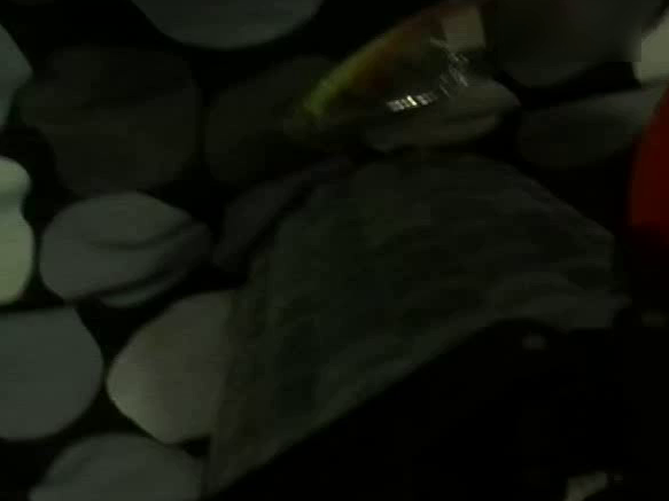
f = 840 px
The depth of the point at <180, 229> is 0.44 metres.
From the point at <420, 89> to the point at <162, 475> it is 0.30 metres.
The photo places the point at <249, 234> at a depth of 0.44 metres.
